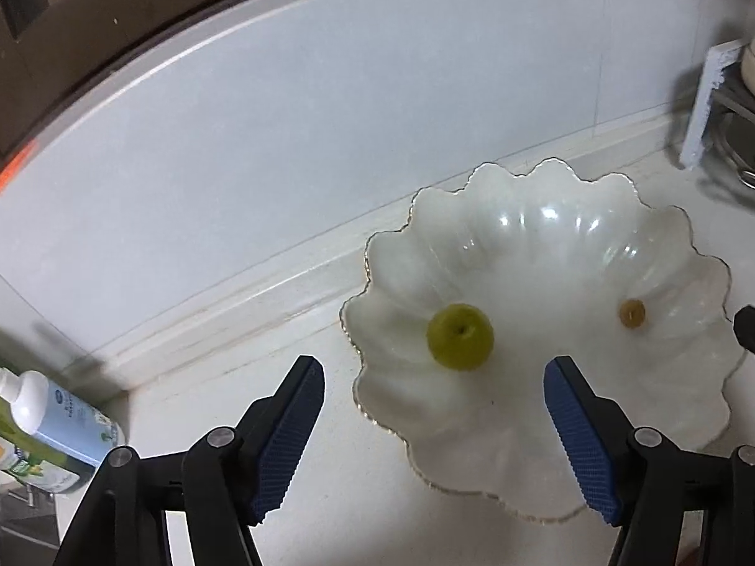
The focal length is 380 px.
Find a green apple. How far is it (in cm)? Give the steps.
Location: (460, 332)
Edge pixels: (426, 337), (493, 337)
Span in pixels = 493 − 426 = 67 px
Actual span ≈ 4.7 cm
Depth = focal length × actual span ÷ span in pixels = 380 × 4.7 ÷ 67 = 26.7 cm
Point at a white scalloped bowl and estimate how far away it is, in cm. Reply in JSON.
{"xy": [547, 251], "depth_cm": 33.4}
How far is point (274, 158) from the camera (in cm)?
25.0
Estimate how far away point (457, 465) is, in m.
0.20
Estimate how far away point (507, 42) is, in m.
0.26
